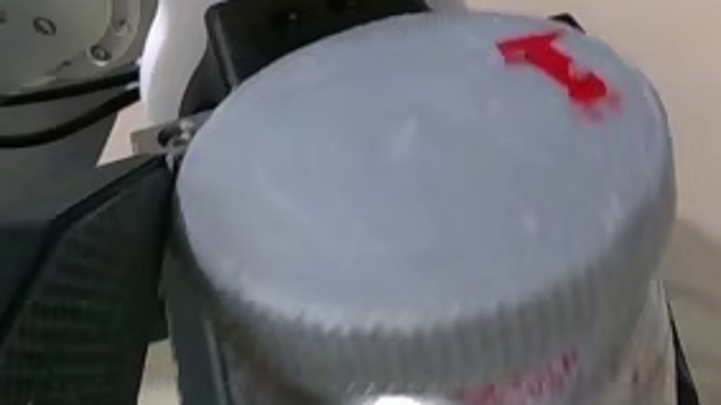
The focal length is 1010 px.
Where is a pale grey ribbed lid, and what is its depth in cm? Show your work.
Location: (421, 210)
Edge pixels: (210, 277), (666, 125)
Size in the image = √((666 − 210)² + (277 − 125)²) = 481 px
Physical size ≈ 4.4 cm
Distance from the camera = focal length × physical size / size in the image = 1010 × 4.4 / 481 = 9.2 cm
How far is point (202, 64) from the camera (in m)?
0.162
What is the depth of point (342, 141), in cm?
9.5
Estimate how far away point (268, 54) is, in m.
0.151
